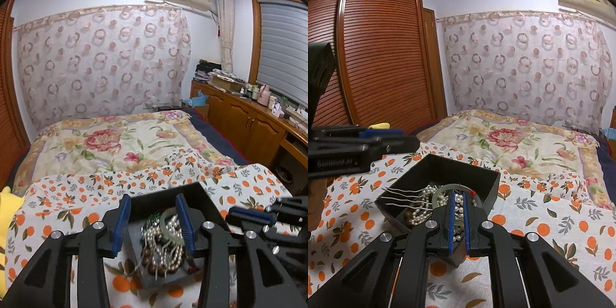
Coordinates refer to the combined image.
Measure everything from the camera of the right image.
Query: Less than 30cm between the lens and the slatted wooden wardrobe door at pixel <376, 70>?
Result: no
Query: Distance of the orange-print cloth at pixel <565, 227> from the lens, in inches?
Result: approx. 6.1in
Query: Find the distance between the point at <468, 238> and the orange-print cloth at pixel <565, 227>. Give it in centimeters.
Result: approx. 18.5cm
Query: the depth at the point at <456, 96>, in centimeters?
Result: approx. 215.2cm
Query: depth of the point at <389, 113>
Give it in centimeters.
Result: approx. 87.9cm
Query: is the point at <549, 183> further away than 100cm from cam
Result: no
